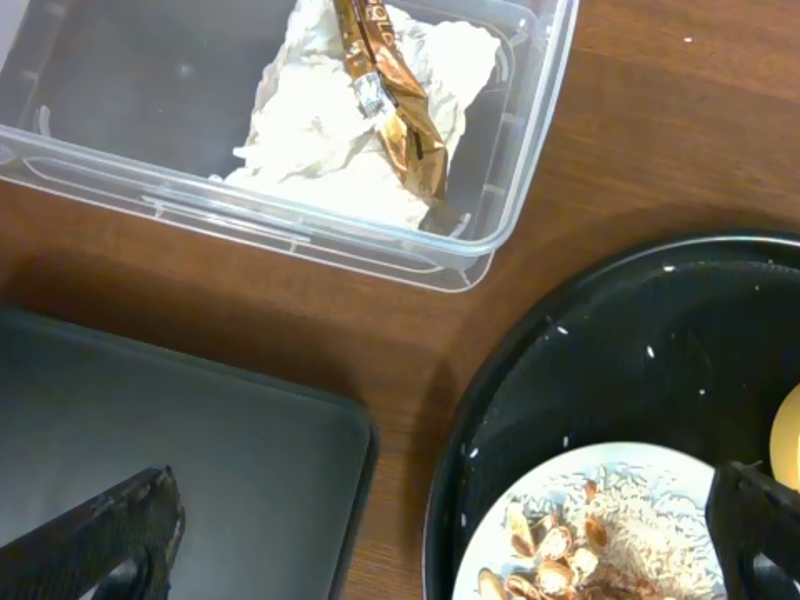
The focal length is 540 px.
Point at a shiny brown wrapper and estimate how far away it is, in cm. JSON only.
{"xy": [390, 94], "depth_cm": 29.7}
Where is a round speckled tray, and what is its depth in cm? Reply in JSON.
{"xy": [660, 352], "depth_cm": 31.9}
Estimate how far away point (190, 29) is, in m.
0.34
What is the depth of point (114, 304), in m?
0.32
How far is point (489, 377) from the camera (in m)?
0.31
